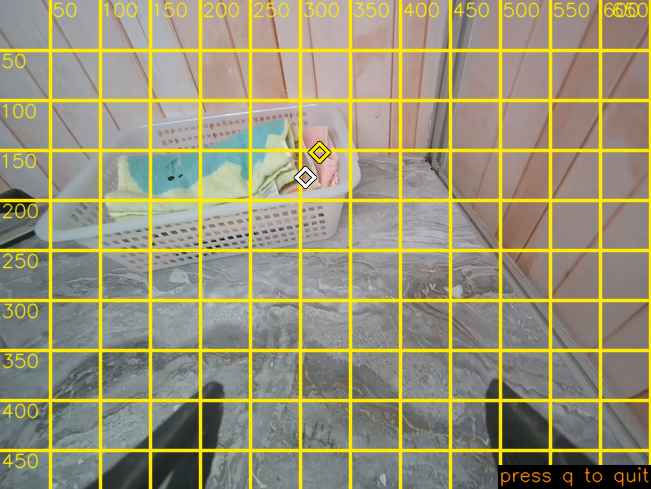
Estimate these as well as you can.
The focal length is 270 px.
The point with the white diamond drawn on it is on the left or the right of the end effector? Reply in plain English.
From what I can see, left.
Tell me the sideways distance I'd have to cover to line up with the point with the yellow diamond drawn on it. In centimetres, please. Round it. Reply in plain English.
About 5 centimeters left, I think.
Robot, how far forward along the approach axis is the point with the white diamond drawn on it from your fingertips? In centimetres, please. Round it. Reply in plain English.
33 centimeters ahead.
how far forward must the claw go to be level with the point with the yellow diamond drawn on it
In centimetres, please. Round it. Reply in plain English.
About 35 centimeters.
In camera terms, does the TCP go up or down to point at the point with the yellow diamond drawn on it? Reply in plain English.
Up, toward the point with the yellow diamond drawn on it.
